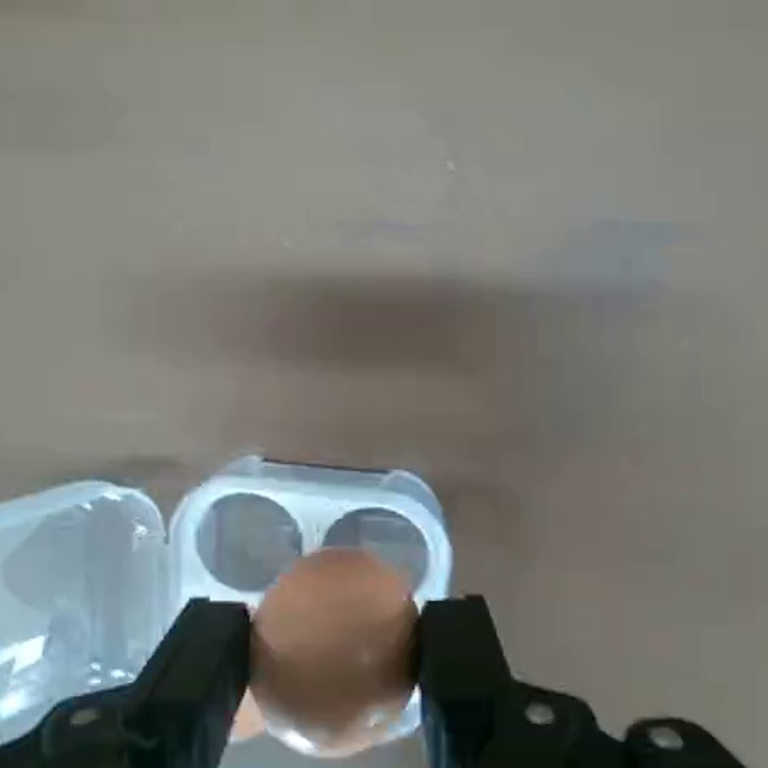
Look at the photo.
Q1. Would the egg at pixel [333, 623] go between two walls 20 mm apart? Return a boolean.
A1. False

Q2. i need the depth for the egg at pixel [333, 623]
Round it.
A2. Approximately 0.12 m

